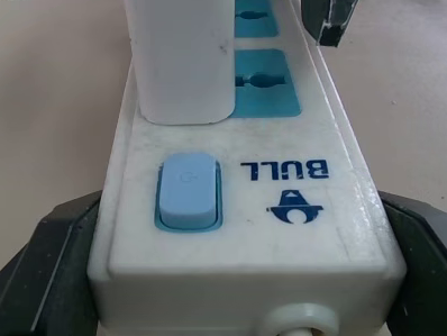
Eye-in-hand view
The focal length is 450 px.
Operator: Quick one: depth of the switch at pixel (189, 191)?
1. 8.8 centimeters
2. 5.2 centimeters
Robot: 1. 8.8 centimeters
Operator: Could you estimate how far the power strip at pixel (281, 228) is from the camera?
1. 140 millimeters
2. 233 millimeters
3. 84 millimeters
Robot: 3. 84 millimeters
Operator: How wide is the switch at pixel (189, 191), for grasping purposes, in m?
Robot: 0.011 meters
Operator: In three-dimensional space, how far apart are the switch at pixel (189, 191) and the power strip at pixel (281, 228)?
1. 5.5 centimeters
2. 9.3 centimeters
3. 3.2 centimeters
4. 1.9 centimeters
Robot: 4. 1.9 centimeters
